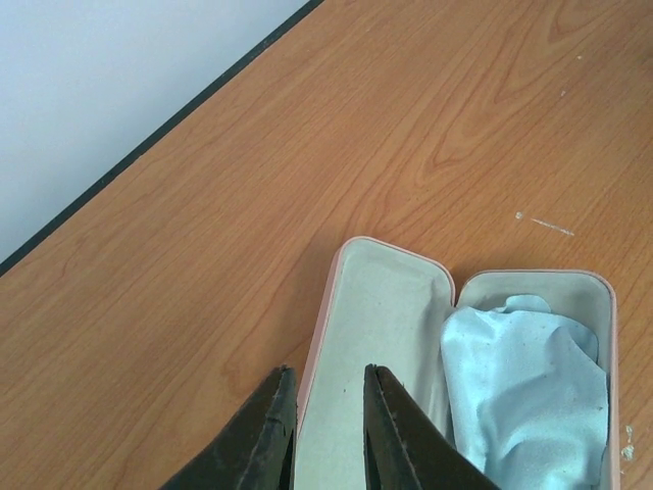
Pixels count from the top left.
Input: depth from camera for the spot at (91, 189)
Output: Approximately 349 mm
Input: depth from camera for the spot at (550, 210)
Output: Approximately 239 mm
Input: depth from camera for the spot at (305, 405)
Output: Approximately 184 mm
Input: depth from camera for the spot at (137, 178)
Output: Approximately 319 mm
